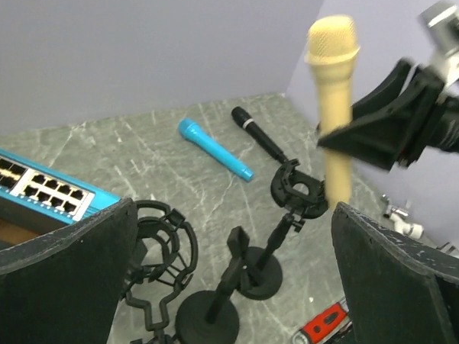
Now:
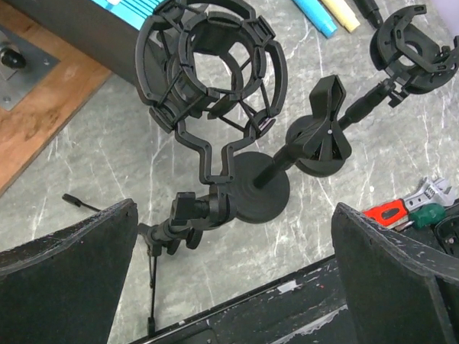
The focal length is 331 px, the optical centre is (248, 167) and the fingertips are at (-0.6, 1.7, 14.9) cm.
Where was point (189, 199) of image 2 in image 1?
out of view
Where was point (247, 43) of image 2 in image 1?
[166, 230]
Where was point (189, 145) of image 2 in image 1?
[136, 305]
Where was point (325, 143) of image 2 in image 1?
[243, 277]
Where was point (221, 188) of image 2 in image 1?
[161, 331]
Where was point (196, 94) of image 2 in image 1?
[136, 270]
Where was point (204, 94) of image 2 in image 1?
[140, 270]
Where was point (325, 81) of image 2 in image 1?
[233, 232]
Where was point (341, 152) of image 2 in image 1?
[256, 281]
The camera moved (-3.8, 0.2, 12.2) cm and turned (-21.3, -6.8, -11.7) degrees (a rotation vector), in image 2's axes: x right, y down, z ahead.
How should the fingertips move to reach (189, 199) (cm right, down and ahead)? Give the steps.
Match in image 1: out of view, so can't triangulate
Estimated depth ≈ 17.1 cm
Right of the camera = (x - centre x) × depth / focal length = (189 - 248) × 17.1 / 331 = -3.0 cm
Down from the camera = (y - centre y) × depth / focal length = (199 - 167) × 17.1 / 331 = 1.7 cm
Offset = (right, down, depth) - fingertips = (-3.0, 1.7, 17.1) - (-0.6, 1.7, 14.9) = (-2.4, 0.0, 2.2) cm
Would the fingertips close on that exact spot? maybe
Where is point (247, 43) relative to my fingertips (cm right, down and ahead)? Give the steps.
Match in image 1: (166, 230)
Lens distortion: small
Corrected for the turn = (166, 230) rotated by (21.3, 6.8, 11.7) degrees = (208, 92)
Disparity in y = 92 - 43 = 49 px
Pixels from centre = 92 - 167 = -75 px
Depth = (focal length × move down - pixels from centre × move ahead) / disparity = (331 × 0.2 - (-75) × 12.2) / 49 = (66.2 - (-915)) / 49 = 981.2 / 49 = 20.0 cm
Right of the camera = (x - centre x) × depth / focal length = (247 - 248) × 20.0 / 331 = -0.1 cm
Down from the camera = (y - centre y) × depth / focal length = (43 - 167) × 20.0 / 331 = -7.5 cm
Offset = (right, down, depth) - fingertips = (-0.1, -7.5, 20.0) - (-0.6, 1.7, 14.9) = (0.5, -9.2, 5.1) cm
Would the fingertips close on that exact spot? no
